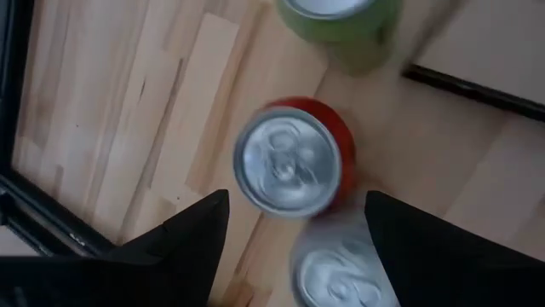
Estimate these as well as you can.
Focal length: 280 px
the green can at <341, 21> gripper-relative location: right 0.8 in; up 2.8 in; forward 1.6 in
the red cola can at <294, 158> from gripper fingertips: 1.4 in
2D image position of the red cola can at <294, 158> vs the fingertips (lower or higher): higher
